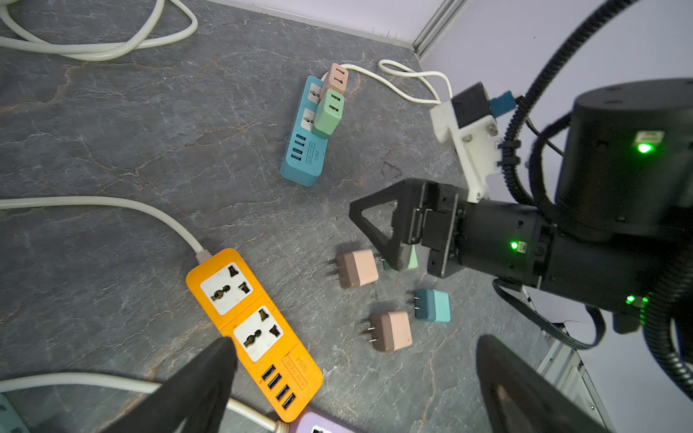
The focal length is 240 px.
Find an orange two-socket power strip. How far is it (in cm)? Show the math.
Position in the image: (222, 283)
Edge pixels: (206, 260), (307, 403)
Span in pixels = √((307 − 206)² + (403 − 260)²) = 175 px
Physical span ≈ 15.8 cm
Depth = focal length × physical span ÷ span in pixels = 240 × 15.8 ÷ 175 = 21.7 cm
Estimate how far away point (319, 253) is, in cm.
31.7
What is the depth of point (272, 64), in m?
0.38
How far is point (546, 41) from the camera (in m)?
0.47
